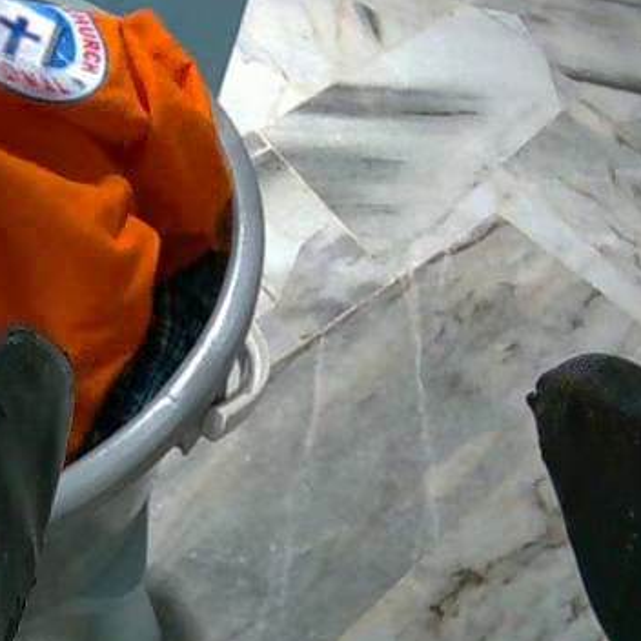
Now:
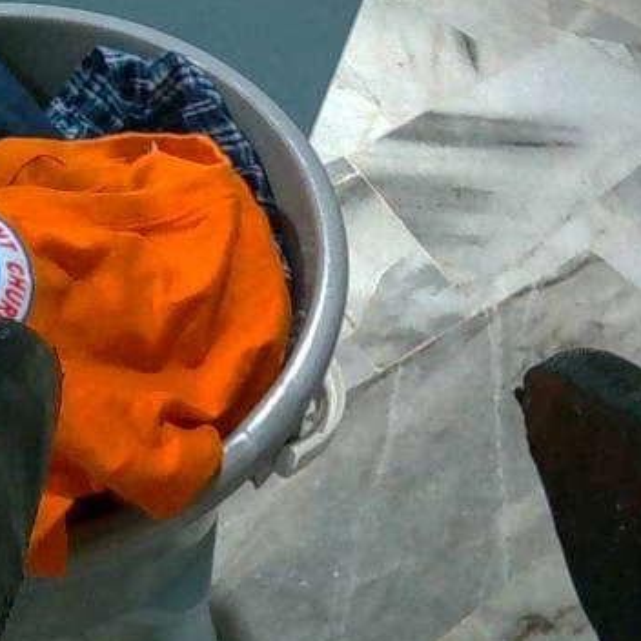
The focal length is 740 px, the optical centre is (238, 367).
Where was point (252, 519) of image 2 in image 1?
[184, 500]
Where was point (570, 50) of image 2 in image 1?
[468, 20]
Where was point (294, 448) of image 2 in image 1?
[220, 410]
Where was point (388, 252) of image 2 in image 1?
[304, 224]
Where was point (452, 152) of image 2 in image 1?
[361, 123]
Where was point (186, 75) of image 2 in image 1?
hidden
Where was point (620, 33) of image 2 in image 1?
[513, 4]
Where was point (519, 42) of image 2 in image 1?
[419, 14]
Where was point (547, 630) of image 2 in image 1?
[478, 584]
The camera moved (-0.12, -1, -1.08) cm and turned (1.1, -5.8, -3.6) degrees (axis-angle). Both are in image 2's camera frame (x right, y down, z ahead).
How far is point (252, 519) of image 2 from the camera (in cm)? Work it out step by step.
Same point in image 1: (184, 500)
Lens distortion: small
Corrected for the turn = (184, 500) rotated by (-1.1, 5.8, 3.6) degrees = (250, 513)
Disparity in y = 513 - 519 = -6 px, too small to triangulate
Depth ≈ 84.5 cm
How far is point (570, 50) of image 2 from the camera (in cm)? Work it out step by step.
Same point in image 1: (468, 20)
Lens distortion: small
Corrected for the turn = (468, 20) rotated by (-1.1, 5.8, 3.6) degrees = (573, 42)
Disparity in y = 42 - 50 = -8 px, too small to triangulate
Depth ≈ 134.1 cm
